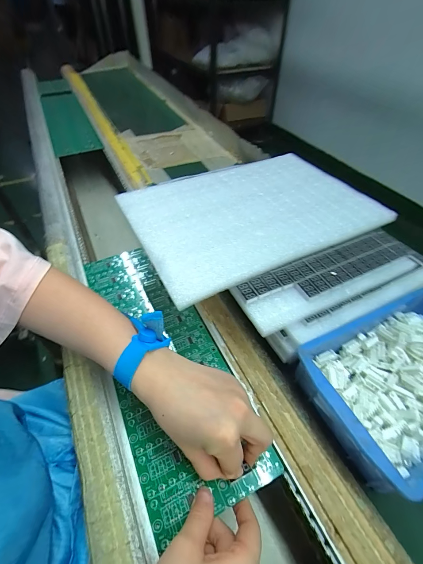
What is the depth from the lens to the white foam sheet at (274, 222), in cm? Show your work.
Edge pixels: (172, 302), (393, 211)
Physical size across the view ~ 32.3 cm
Size in the image = sqrt((393 - 172)**2 + (302 - 211)**2) = 239 px
Focal length ~ 270 px
Depth = focal length * physical size / size in the image = 270 * 32.3 / 239 = 36.5 cm
